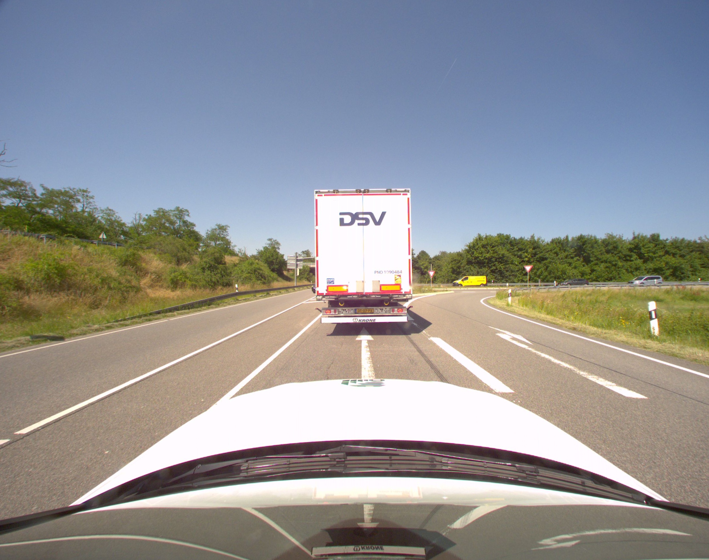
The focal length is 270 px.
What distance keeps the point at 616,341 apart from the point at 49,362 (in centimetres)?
1259

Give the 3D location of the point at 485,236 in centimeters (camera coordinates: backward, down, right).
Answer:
(-5269, -832, 2514)

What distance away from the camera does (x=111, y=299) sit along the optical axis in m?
14.5

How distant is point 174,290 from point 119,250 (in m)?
6.37

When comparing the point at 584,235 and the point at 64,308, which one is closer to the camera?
the point at 64,308

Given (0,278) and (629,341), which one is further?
(0,278)

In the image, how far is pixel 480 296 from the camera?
80.6 ft

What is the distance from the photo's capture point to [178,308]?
43.1ft

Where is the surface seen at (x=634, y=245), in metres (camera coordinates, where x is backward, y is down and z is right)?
(-50.74, -6.31, 52.52)

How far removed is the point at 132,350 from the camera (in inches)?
239

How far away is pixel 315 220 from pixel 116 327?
26.7ft

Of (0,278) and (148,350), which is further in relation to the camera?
(0,278)

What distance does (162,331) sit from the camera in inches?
331

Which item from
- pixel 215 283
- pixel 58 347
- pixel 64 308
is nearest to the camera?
pixel 58 347

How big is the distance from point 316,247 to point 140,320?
27.4ft

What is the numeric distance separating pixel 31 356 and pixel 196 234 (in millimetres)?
68352

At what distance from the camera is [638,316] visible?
34.5 ft

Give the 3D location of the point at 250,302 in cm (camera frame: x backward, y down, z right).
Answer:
(-1947, 175, -799)

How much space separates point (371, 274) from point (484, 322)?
4.73m

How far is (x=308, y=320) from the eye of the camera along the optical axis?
400 inches

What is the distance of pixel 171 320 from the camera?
10.7 m

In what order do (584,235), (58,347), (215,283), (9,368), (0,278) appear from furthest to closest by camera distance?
(584,235)
(215,283)
(0,278)
(58,347)
(9,368)

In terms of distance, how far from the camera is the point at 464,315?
11.3 metres
